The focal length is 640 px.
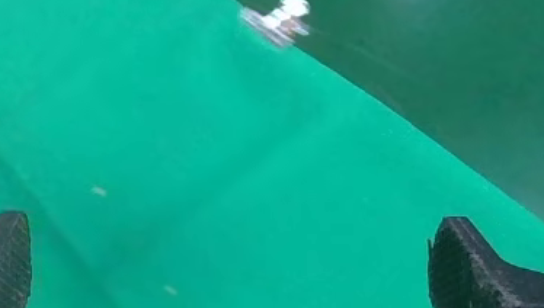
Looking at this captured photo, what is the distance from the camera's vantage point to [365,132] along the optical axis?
0.639 m

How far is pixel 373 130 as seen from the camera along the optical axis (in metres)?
0.641

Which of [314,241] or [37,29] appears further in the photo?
[37,29]

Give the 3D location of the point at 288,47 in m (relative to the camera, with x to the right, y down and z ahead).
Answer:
(0.016, -0.117, 0.717)

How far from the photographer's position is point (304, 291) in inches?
22.11

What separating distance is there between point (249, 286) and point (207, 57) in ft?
0.935

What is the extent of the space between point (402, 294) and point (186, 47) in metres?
0.377

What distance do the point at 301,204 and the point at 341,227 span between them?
0.145 ft

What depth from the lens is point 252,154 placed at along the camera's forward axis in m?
0.649

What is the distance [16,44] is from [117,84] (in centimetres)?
17.4

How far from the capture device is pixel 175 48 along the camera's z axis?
745 mm

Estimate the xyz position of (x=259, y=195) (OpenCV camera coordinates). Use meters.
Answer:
(-0.014, 0.041, 0.621)

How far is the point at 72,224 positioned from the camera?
0.634 meters

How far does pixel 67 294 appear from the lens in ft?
1.942

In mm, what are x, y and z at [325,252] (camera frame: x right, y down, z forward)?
(46, 89, 579)

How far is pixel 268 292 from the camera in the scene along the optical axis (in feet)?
1.858

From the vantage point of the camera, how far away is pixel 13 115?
0.730 meters

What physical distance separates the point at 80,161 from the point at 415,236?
0.355m

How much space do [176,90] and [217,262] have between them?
218 millimetres
